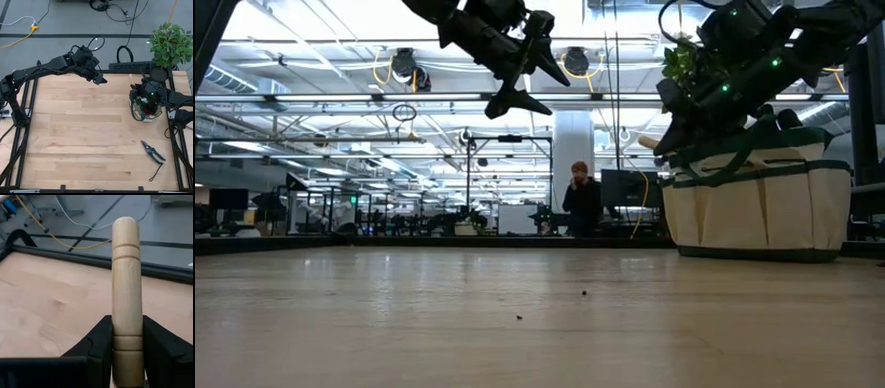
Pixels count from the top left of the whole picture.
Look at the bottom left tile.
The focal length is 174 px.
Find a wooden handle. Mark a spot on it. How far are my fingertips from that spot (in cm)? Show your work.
Where the fingertips would meet: at (124, 321), depth ≈ 10.9 cm
Wooden handle: at (126, 280), depth ≈ 9.4 cm
Forward = object depth - fingertip depth = 9.4 - 10.9 = -1.5 cm
Right of the fingertips ≈ -0.1 cm
Down from the fingertips ≈ -2.5 cm
Total distance = sqrt(forward^2 + right^2 + down^2) = sqrt((-1.5)^2 + (-0.1)^2 + (-2.5)^2) = 2.9 cm
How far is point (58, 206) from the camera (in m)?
3.222
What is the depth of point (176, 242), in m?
1.660
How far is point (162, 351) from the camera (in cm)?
6.7
